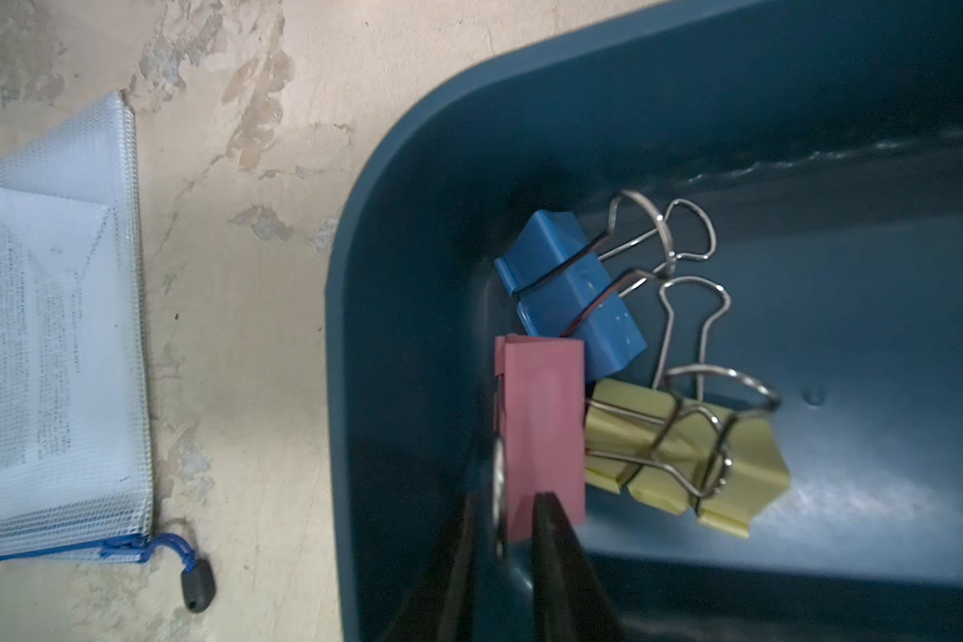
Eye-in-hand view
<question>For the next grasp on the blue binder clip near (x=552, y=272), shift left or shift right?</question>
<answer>Hmm, right.</answer>
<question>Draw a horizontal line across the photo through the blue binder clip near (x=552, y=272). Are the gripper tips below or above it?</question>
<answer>The gripper tips appear below the blue binder clip near (x=552, y=272) in the photo.</answer>
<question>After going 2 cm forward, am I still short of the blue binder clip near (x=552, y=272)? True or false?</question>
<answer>True.</answer>
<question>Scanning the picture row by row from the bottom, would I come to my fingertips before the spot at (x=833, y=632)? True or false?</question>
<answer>False.</answer>
